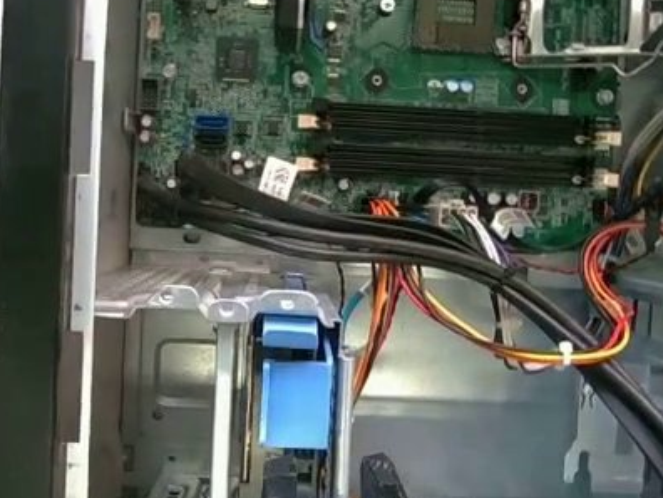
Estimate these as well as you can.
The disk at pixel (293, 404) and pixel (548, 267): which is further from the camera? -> pixel (548, 267)
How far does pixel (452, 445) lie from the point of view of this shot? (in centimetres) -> approximately 37.2cm
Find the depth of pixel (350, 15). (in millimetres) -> approximately 335mm
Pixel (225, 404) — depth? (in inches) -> approximately 8.0in
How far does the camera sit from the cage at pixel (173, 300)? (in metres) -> approximately 0.196m
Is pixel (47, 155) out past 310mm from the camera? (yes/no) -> no
